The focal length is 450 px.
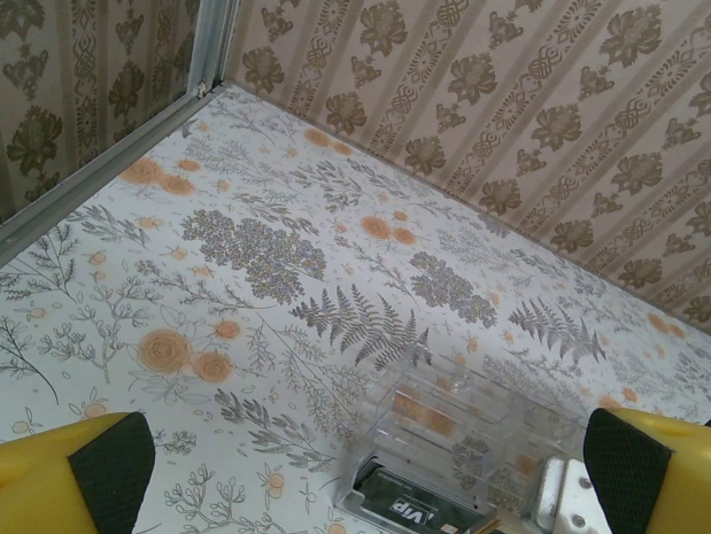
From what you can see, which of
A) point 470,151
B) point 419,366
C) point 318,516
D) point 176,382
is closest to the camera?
point 318,516

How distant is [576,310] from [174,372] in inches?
21.38

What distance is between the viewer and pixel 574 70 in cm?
58.5

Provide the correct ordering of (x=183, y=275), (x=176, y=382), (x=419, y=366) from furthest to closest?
1. (x=419, y=366)
2. (x=183, y=275)
3. (x=176, y=382)

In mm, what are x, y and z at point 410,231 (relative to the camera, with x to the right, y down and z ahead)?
(74, -48, 602)

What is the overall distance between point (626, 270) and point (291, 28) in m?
0.67

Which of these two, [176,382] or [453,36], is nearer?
[176,382]

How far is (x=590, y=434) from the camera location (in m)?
0.09

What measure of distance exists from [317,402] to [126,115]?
428mm

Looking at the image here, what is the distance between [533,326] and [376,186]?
0.28 m

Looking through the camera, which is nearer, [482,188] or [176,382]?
[176,382]

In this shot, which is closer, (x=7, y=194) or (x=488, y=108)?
(x=7, y=194)

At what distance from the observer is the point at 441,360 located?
18.71 inches

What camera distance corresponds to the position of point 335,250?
51.9 cm

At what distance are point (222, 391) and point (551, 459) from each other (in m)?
0.25

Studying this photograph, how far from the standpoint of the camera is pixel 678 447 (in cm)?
7.0

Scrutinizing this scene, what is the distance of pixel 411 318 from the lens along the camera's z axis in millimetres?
498

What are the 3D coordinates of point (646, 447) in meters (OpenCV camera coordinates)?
(0.049, 0.030, 0.074)

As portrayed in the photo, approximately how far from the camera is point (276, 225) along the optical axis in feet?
1.66

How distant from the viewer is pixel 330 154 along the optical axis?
0.64 m

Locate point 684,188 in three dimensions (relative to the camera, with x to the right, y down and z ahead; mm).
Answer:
(483, -115, 648)

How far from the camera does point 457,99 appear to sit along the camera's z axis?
643 mm

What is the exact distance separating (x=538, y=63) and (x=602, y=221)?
277mm
